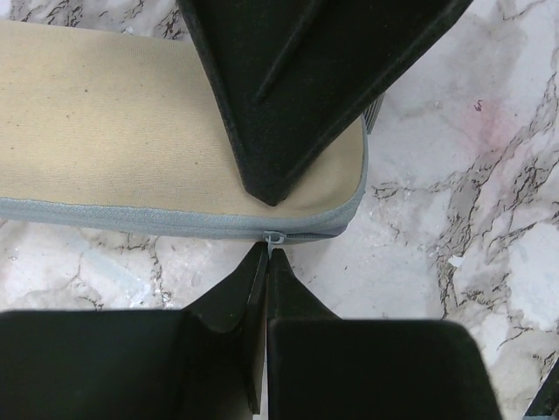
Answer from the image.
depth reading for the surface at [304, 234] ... 12 cm
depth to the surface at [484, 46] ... 18 cm
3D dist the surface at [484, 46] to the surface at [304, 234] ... 15 cm
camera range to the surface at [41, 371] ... 3 cm
